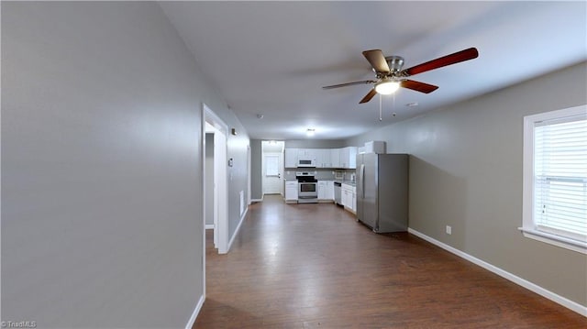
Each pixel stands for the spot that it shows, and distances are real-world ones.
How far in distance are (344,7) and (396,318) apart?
2.63 m

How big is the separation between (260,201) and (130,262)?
7766 millimetres

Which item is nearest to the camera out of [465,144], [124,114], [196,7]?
[124,114]

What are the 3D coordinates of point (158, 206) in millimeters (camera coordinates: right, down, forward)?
(-849, 265, 1438)

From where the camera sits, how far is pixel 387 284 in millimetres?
2754

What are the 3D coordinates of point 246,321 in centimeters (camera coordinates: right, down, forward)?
(-44, 145, 211)

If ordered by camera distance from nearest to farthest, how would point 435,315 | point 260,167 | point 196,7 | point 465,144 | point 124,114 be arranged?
point 124,114 → point 196,7 → point 435,315 → point 465,144 → point 260,167

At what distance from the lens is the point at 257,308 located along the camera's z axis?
2.29 m

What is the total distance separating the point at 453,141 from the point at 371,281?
269 centimetres

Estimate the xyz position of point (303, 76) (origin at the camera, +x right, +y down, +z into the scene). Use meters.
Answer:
(0.11, -0.98, 2.56)

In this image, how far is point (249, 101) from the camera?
3584mm

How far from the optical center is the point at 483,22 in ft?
5.29

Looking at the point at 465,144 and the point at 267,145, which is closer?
the point at 465,144

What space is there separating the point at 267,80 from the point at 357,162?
12.8 feet

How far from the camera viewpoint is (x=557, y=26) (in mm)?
1656

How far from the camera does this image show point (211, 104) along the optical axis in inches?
107

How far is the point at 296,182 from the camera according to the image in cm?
848

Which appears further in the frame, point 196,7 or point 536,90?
point 536,90

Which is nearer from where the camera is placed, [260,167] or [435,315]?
[435,315]

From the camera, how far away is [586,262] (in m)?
2.21

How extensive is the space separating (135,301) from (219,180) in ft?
7.92

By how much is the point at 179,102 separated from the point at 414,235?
493 cm

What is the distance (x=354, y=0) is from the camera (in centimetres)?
140
